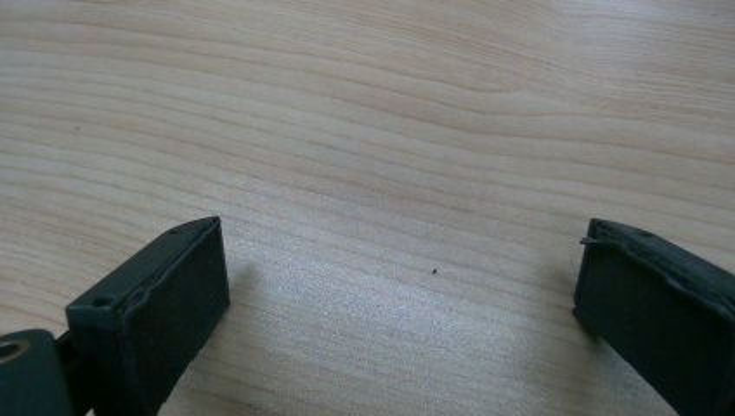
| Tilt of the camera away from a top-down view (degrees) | 27 |
